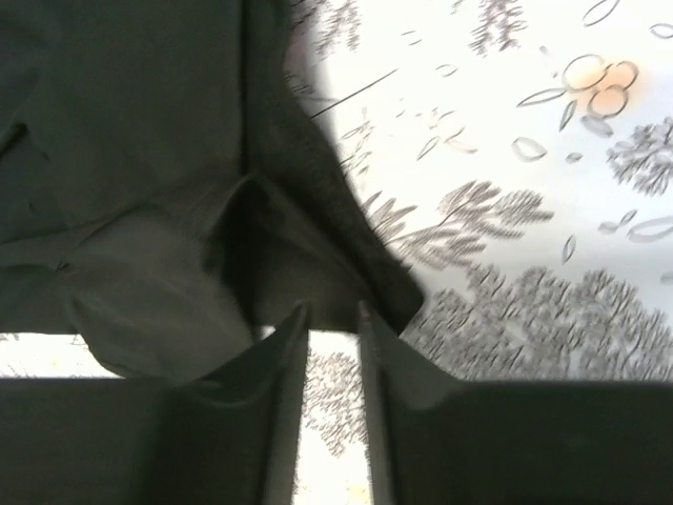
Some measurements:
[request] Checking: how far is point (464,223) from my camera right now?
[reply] Approximately 13.4 cm
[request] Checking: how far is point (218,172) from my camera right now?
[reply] Approximately 18.1 cm
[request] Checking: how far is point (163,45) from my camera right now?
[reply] Approximately 17.6 cm
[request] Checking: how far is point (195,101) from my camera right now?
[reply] Approximately 17.6 cm
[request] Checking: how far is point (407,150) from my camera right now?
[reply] Approximately 13.7 cm
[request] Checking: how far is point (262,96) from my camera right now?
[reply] Approximately 15.7 cm
